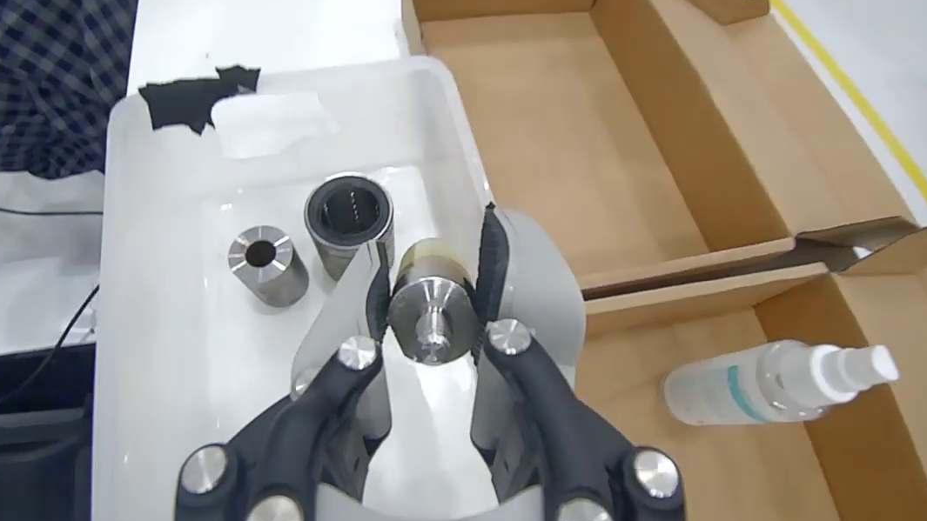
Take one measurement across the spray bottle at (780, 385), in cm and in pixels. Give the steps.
Actual size ≈ 4.0 cm
Endpoints: (778, 341), (783, 423)
Apparent size = √((783 - 778)² + (423 - 341)²) = 82 px
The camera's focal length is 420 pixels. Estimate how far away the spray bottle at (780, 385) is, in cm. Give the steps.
Depth = focal length × actual size / apparent size = 420 × 4.0 / 82 = 20.5 cm
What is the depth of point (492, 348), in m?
0.088
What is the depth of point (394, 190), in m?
0.333
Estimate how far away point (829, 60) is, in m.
1.546
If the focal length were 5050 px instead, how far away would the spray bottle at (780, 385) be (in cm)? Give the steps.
Depth = focal length × actual size / apparent size = 5050 × 4.0 / 82 = 246.3 cm
